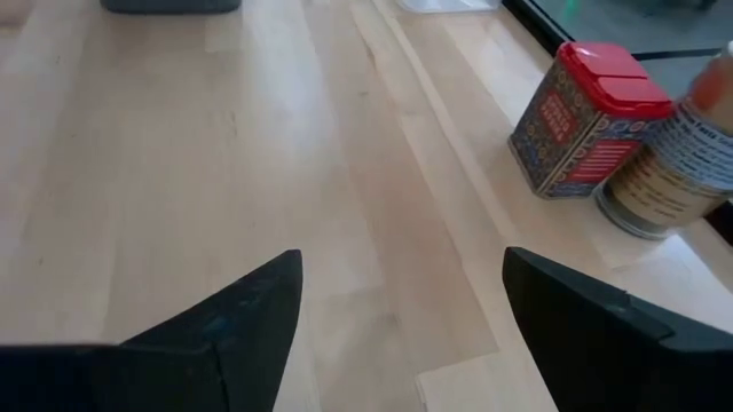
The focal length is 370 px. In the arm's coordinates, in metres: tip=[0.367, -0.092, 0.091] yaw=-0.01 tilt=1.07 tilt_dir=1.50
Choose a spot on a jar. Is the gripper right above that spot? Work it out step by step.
Jar: at (672, 160)
Going straight down, the gripper lands at: (366, 370)
Offset right in the picture: about 0.164 m
Offset up in the picture: about 0.098 m
Picture right, in the arm's axes = (cos(yaw), sin(yaw)) = (cos(-0.01), sin(-0.01)) = (1.000, -0.010)
Picture up, in the arm's axes = (-sin(yaw), cos(yaw)) = (0.010, 1.000)
Move = offset right * picture right + offset up * picture up = 0.164 * (1.000, -0.010) + 0.098 * (0.010, 1.000) = (0.165, 0.096) m
Target = tip + move = (0.367, -0.092) + (0.165, 0.096) = (0.532, 0.004) m
Length of the move = sqrt(0.165^2 + 0.096^2) = 0.191 m
Lined up (within 0.02 m)? 0.191 >= 0.02, so no
